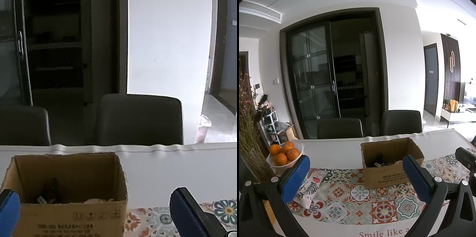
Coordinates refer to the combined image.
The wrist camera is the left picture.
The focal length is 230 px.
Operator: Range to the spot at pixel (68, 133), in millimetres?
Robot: 2247 millimetres
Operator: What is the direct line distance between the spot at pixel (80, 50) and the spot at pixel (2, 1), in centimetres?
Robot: 188.1 centimetres
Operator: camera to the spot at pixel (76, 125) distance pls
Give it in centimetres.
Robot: 240.4 centimetres
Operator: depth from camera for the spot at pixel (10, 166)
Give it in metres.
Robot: 0.430 metres
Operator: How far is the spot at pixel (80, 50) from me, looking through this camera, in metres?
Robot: 3.193 metres
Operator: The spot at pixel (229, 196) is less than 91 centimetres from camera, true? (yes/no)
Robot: yes
